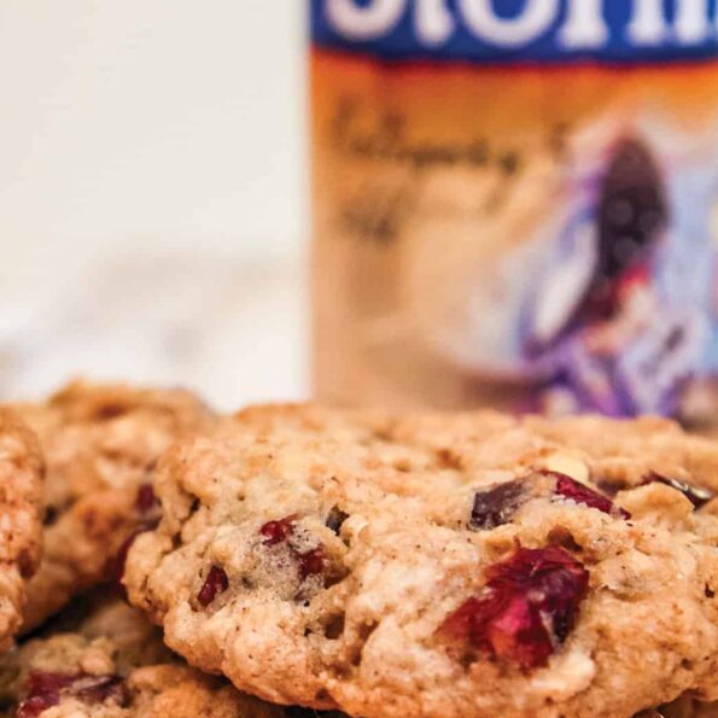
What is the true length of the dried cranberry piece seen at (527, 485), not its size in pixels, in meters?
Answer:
0.015 m
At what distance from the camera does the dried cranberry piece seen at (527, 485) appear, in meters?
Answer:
0.255 m
